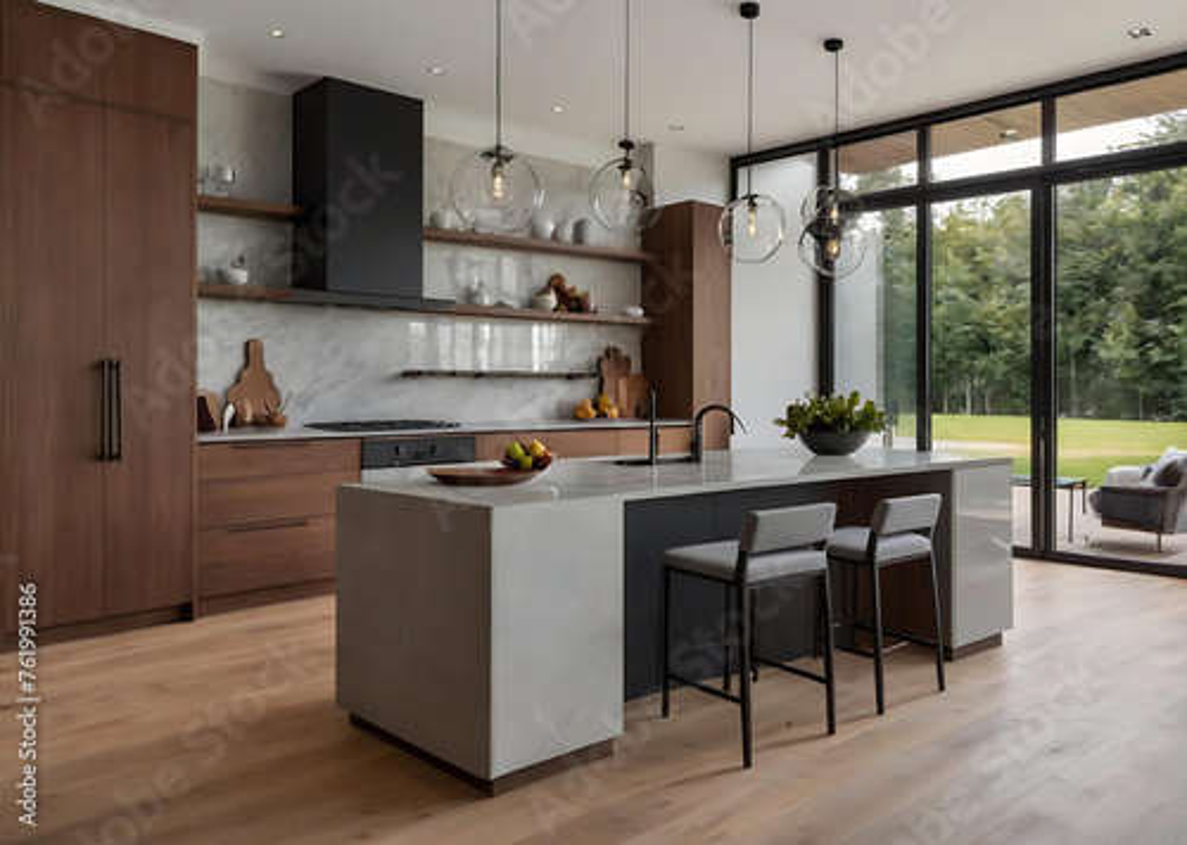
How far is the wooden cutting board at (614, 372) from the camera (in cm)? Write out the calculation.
Opposite edges: (614, 345), (614, 402)
True size ≈ 40.9 cm
Size in the image = 402 - 345 = 57 px
Focal length ≈ 950 px
Distance from the camera = focal length × true size / size in the image = 950 × 40.9 / 57 = 681.7 cm
